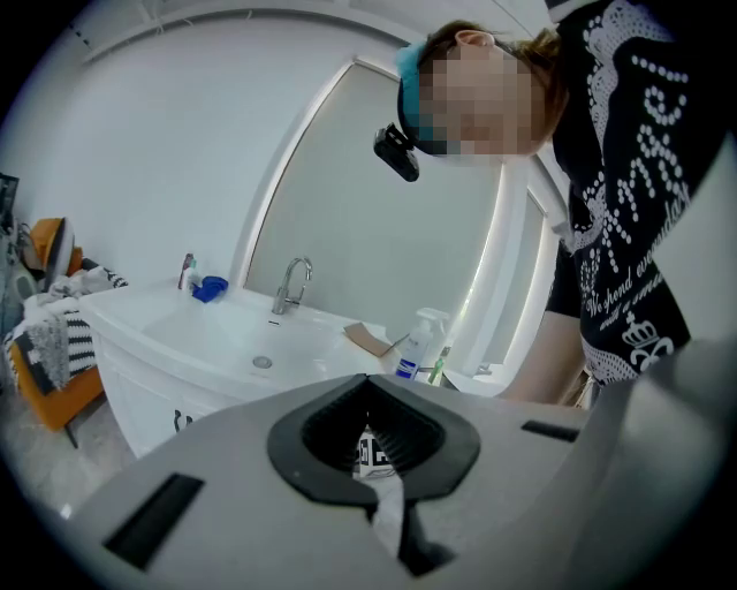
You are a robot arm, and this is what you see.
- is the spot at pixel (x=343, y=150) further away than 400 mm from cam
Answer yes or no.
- yes
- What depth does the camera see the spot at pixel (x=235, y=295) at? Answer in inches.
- 24.9 in
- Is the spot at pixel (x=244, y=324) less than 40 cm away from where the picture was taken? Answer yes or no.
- no
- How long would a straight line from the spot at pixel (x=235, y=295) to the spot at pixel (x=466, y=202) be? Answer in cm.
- 161.7 cm
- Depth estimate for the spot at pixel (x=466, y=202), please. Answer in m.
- 1.166 m
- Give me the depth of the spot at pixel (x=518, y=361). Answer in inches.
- 62.5 in
